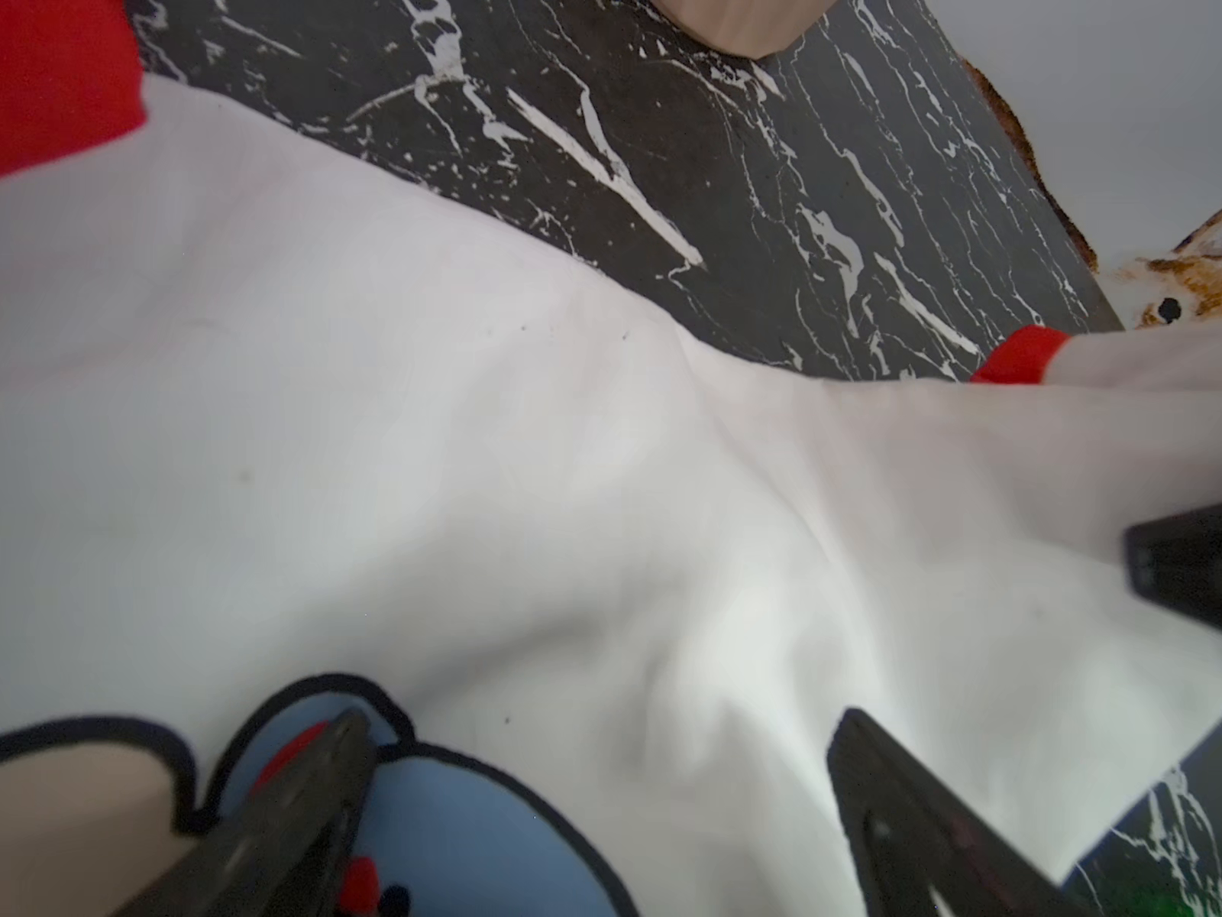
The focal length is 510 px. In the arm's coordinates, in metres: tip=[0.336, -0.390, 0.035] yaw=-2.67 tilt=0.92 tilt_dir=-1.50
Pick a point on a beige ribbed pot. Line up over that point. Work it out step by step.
Beige ribbed pot: at (741, 36)
Where the gripper would land: (594, 733)
Error right in the picture ≈ 0.063 m
Error up in the picture ≈ 0.228 m
Picture right, in the arm's axes = (cos(yaw), sin(yaw)) = (cos(-2.67), sin(-2.67)) = (-0.891, -0.454)
Picture up, in the arm's axes = (-sin(yaw), cos(yaw)) = (0.454, -0.891)
Move = error right × picture right + error up × picture up = 0.063 × (-0.891, -0.454) + 0.228 × (0.454, -0.891) = (0.047, -0.232) m
Goal = tip + move = (0.336, -0.390) + (0.047, -0.232) = (0.383, -0.622) m
Distance to move = √(0.047² + (-0.232)²) = 0.237 m
Already lined up (within 0.02 m)? 0.237 ≥ 0.02, so no
